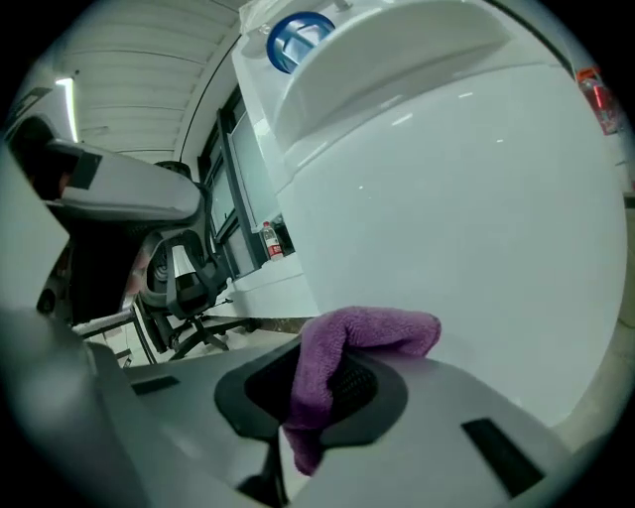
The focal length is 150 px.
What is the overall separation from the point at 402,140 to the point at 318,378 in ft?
0.459

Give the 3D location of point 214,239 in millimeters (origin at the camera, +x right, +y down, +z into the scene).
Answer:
(-1379, -278, 1787)

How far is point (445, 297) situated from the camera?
0.074 meters

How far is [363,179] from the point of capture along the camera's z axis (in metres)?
0.085

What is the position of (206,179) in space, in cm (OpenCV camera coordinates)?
(-149.8, -110.4, 162.3)

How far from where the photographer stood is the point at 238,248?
168.3cm

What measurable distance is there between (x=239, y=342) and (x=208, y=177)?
6.612 feet

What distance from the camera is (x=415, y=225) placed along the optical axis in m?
0.076

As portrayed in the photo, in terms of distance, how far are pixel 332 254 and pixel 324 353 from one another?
2.71 inches

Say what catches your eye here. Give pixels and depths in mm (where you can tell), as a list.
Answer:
- dispenser wall [467, 199]
- cloth [372, 329]: 71 mm

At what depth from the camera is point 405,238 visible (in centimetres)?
8.1

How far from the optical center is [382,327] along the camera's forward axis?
0.071m

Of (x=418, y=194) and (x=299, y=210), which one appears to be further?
(x=299, y=210)

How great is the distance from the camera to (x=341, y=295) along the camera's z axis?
11.8 centimetres

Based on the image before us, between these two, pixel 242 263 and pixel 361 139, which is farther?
pixel 242 263

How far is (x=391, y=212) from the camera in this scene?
0.082m

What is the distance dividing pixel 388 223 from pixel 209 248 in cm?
100.1
